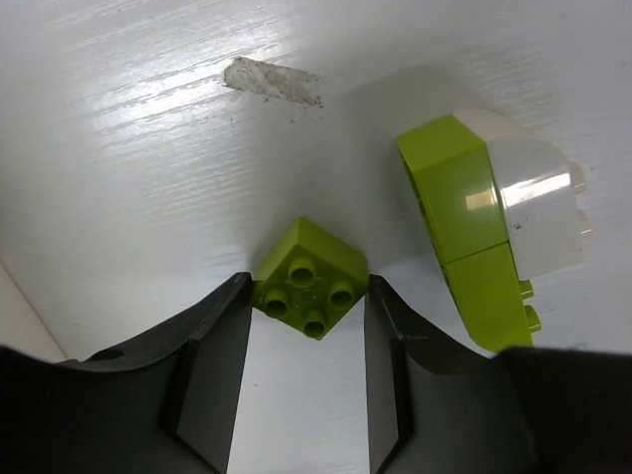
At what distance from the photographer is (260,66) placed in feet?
0.395

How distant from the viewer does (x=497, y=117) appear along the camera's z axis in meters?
0.117

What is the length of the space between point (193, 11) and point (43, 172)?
0.078 m

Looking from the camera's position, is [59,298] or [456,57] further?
[59,298]

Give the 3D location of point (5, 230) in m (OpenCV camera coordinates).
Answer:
(-0.119, -0.003, 0.150)

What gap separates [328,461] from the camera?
0.714 ft

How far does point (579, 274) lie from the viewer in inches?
6.05

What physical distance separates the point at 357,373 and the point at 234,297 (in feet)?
0.295

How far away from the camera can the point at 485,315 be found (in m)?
0.126

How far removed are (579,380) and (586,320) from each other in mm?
164

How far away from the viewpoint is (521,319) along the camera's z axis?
125mm

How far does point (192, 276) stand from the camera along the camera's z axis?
15.9 cm

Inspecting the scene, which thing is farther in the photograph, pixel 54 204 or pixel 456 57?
pixel 54 204

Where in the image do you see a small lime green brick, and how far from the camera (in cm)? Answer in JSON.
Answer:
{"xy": [309, 280], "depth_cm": 13.1}

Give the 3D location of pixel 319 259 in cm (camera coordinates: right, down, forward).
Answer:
(0.1, 0.7, 13.1)

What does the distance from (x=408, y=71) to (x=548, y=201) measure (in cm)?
5.5

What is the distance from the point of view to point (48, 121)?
0.130m

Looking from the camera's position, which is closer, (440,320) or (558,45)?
(558,45)
